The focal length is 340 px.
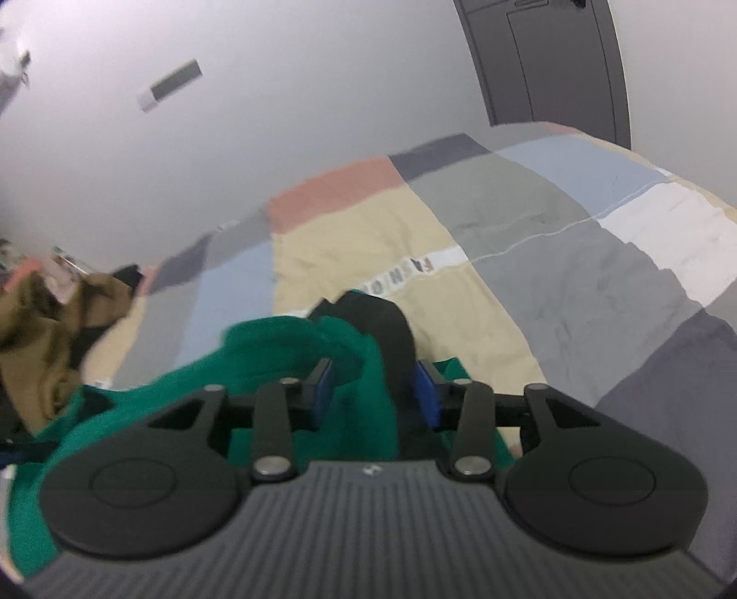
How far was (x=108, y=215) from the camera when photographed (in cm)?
137.4

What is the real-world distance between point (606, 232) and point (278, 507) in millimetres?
363

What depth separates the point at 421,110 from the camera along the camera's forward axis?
1.589 m

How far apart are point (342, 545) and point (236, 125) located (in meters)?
1.663

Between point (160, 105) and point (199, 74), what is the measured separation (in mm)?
228

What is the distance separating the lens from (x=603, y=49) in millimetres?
645

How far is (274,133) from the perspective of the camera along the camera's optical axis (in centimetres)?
146.3

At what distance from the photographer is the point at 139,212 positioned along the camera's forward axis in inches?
56.31

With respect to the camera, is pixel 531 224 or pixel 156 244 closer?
pixel 531 224

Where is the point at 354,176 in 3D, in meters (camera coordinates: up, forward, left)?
(0.181, 0.590, 0.031)

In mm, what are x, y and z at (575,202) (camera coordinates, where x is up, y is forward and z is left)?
(89, 347, -236)

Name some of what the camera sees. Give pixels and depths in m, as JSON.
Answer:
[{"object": "patchwork cover", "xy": [543, 239], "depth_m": 0.317}, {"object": "small grey-and-white plate", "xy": [170, 84], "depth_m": 1.186}]

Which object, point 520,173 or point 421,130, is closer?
point 520,173

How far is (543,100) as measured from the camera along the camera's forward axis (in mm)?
1098

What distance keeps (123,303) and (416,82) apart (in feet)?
5.140

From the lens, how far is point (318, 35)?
4.188 feet

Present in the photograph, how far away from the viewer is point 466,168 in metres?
0.498

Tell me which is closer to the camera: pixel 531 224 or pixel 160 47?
pixel 531 224
